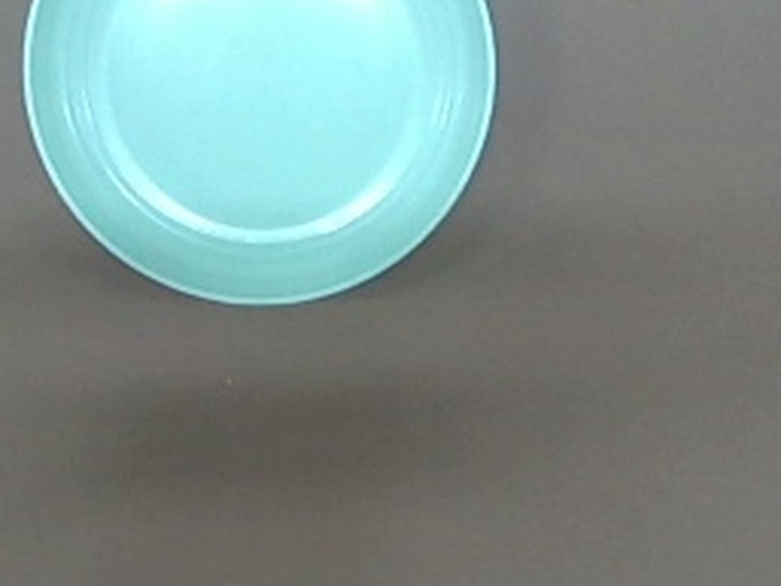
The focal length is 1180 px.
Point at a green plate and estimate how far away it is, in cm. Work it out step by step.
Position in the image: (256, 47)
Edge pixels: (25, 68), (493, 68)
Span in pixels = 493 - 25 = 468 px
Physical span: about 19.7 cm
Distance from the camera = focal length * physical span / span in pixels = 1180 * 19.7 / 468 = 49.7 cm
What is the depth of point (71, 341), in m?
0.535
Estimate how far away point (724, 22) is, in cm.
52.2
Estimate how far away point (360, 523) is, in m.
0.552
